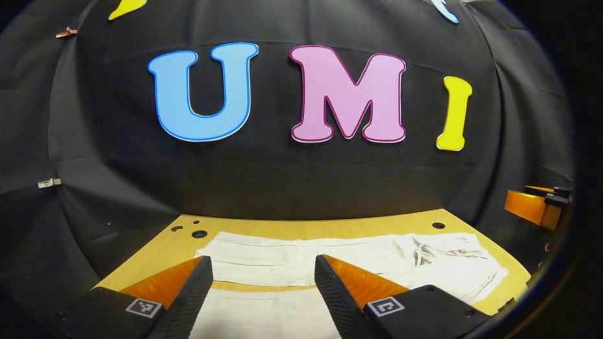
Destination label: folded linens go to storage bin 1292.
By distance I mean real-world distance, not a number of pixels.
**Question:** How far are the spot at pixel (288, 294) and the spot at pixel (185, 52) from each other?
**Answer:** The distance of the spot at pixel (288, 294) from the spot at pixel (185, 52) is about 76.1 cm.

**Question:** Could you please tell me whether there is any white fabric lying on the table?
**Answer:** Yes, there is.

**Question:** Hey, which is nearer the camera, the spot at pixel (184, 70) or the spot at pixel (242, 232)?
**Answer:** Between the spot at pixel (184, 70) and the spot at pixel (242, 232), the one closer to the camera is the spot at pixel (184, 70).

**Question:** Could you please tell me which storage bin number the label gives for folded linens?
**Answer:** Bin 1292

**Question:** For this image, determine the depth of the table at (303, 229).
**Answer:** Seen from the camera, the table at (303, 229) lies at a depth of 65.6 cm.

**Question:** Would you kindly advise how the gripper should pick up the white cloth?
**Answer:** Pinch a raised fold gently and lift slowly so the fabric doesn't snag or drag.

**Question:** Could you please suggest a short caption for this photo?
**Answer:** Gripper over white fabric on a wooden table

